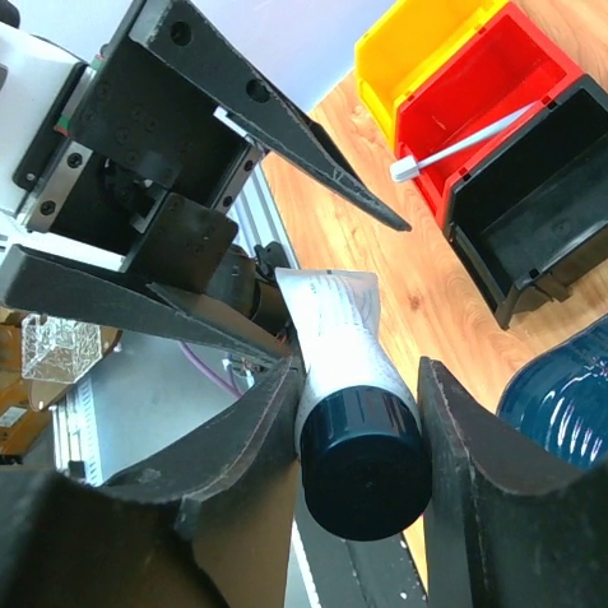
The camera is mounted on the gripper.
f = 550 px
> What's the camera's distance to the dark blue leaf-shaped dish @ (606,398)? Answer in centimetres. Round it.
~42 cm
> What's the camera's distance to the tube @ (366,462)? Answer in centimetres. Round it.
~11 cm
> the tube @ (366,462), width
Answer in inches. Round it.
~1 in
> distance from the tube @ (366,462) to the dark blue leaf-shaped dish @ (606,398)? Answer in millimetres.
~371 mm
